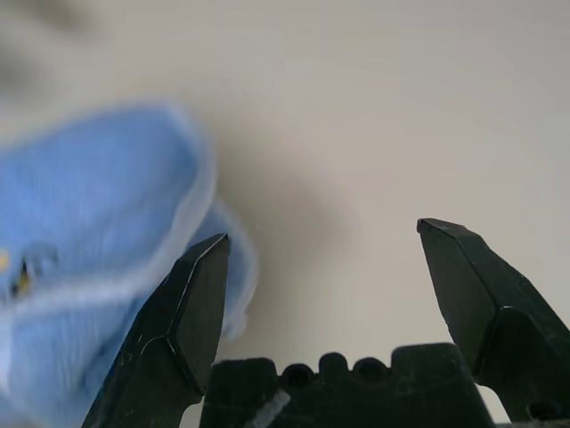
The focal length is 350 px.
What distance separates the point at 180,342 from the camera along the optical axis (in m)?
0.079

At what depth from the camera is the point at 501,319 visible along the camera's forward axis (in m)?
0.076

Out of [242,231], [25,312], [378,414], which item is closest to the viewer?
[378,414]

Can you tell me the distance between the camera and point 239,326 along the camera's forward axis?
0.198 m

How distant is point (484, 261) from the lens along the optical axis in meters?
0.088

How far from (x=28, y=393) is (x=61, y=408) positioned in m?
0.017

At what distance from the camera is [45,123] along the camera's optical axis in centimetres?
21.5

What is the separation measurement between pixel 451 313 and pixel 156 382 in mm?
79

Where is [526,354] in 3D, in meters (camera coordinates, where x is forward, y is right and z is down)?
(0.071, 0.051, 0.029)

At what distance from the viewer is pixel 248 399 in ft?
0.203

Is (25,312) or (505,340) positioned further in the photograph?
(25,312)

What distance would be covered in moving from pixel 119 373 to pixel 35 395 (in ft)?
0.403

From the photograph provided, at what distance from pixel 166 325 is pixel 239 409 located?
2.7 centimetres

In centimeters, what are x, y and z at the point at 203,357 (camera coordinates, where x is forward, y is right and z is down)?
(9.1, -2.0, 3.7)

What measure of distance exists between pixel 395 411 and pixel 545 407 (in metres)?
0.031

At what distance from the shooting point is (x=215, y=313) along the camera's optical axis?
0.348 feet

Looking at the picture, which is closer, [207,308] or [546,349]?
[546,349]

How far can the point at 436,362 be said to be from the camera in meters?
0.064

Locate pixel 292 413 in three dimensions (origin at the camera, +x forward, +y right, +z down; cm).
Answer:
(5.8, 0.2, 3.3)

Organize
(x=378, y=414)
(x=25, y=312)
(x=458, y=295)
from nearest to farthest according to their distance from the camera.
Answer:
(x=378, y=414) → (x=458, y=295) → (x=25, y=312)

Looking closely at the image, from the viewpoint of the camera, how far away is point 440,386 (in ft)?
0.196
